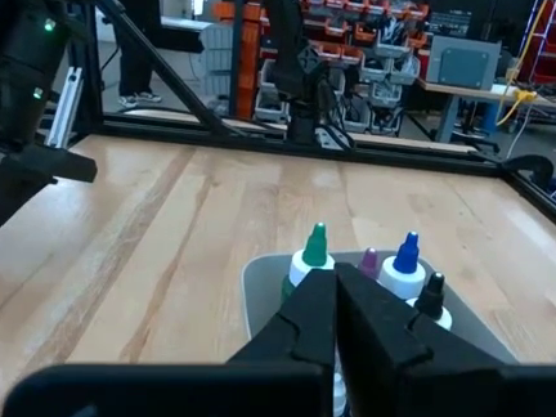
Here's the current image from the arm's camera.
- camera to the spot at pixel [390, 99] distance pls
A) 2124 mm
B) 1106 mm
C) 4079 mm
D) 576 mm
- A
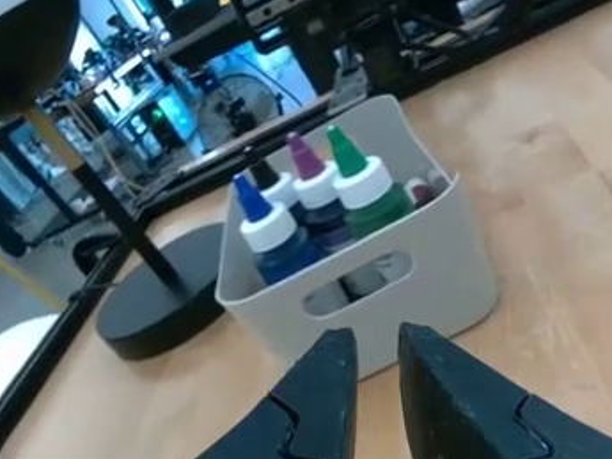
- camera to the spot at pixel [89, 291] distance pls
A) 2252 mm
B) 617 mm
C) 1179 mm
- B
